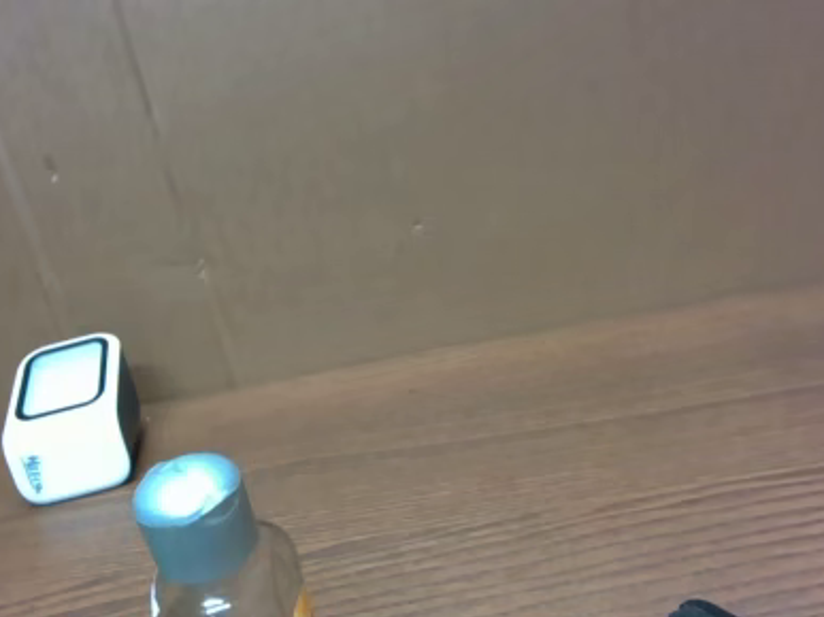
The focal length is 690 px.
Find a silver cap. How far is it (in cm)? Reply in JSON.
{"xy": [192, 503], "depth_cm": 18.4}
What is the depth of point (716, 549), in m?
0.341
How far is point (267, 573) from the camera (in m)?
0.199
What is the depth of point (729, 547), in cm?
34.1
